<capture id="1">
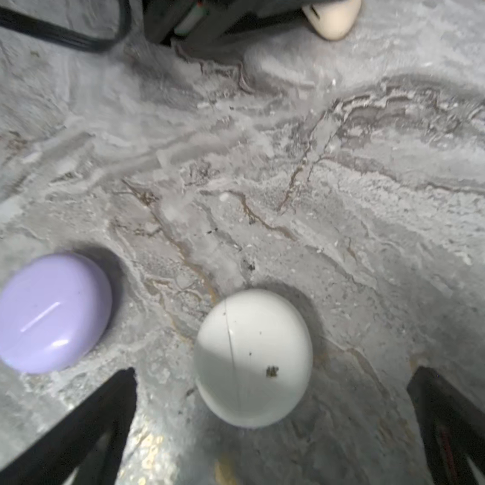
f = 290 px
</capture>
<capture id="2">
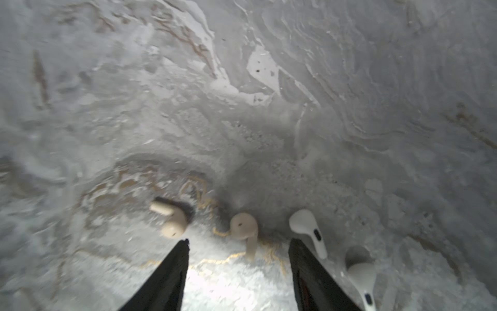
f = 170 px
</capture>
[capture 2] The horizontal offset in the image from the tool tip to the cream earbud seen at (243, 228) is 0.4 centimetres to the right.
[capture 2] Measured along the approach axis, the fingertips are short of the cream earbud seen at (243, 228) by 2.2 centimetres.
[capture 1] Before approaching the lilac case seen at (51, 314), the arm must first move 9.4 centimetres to the left and 0.0 centimetres up.
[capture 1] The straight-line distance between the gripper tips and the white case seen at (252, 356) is 2.0 centimetres.
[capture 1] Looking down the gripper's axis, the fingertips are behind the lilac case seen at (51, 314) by 3.2 centimetres.
